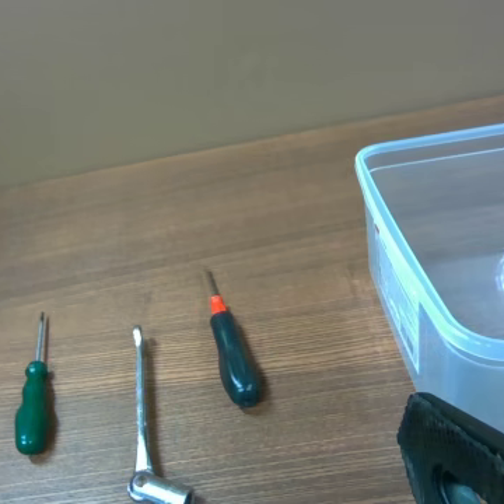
Toward which side of the frame must the container near column 501, row 202 be moved to get to the screwdriver near column 240, row 378? Say left or right.
Left
Vertically in the image, from the screwdriver near column 240, row 378 to the container near column 501, row 202: up or down?
Up
